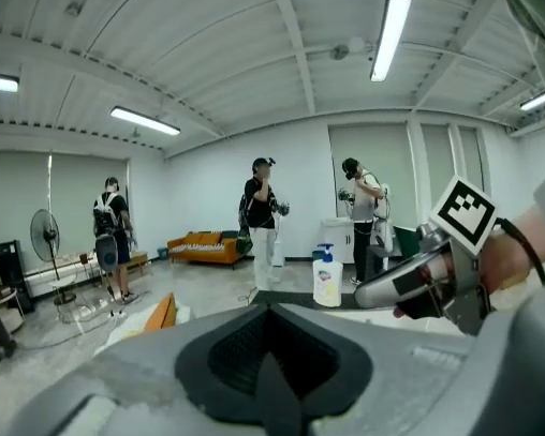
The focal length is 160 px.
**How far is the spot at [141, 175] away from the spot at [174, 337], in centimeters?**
About 429.2 centimeters

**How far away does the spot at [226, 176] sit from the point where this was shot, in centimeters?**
About 320.5 centimeters

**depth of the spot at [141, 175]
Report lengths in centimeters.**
About 299.4 centimeters

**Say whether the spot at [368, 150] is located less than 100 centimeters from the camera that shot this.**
No

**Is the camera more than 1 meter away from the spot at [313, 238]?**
Yes

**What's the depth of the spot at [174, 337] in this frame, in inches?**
About 2.5 inches

